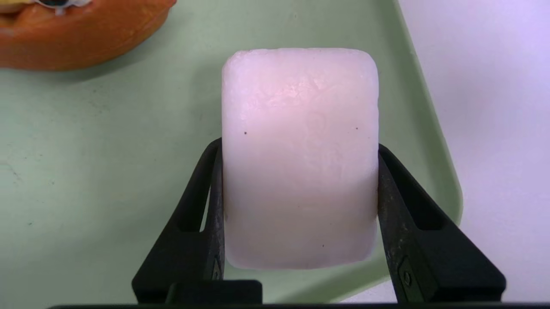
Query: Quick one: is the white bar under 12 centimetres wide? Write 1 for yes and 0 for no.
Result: 1
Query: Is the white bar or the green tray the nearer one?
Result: The white bar.
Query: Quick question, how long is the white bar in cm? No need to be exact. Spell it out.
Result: Nine centimetres.
